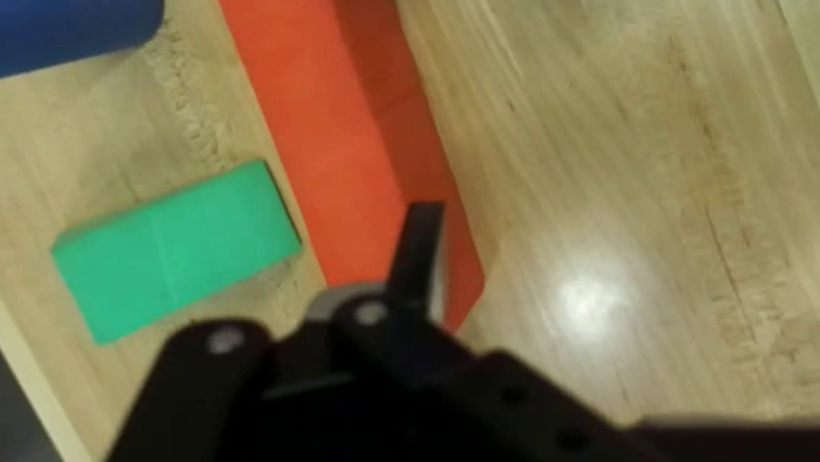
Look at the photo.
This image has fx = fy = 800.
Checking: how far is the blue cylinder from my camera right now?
Approximately 9.3 in.
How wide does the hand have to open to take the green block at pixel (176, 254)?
Looks like 1.5 in.
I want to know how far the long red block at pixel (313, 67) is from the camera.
The long red block at pixel (313, 67) sits about 9.3 in away.
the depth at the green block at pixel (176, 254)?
It's about 10.7 in away.
